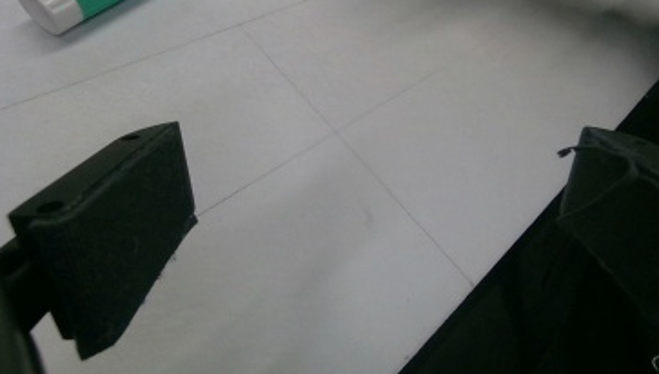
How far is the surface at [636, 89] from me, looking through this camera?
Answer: Somewhere near 11.9 inches.
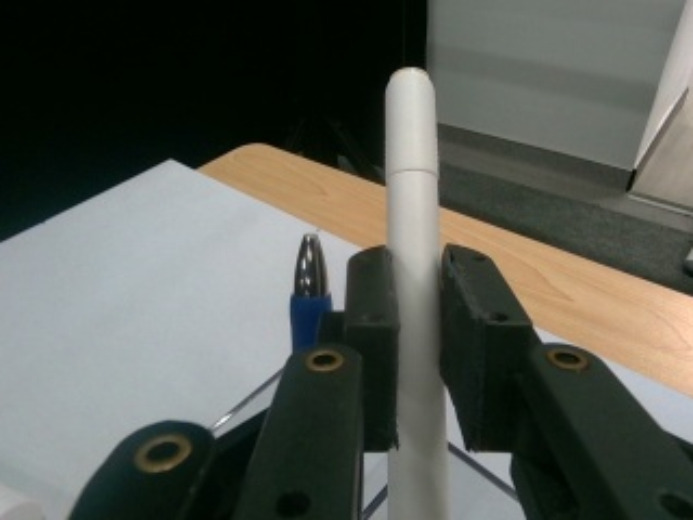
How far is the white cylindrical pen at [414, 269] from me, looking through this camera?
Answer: Somewhere near 3.6 inches.
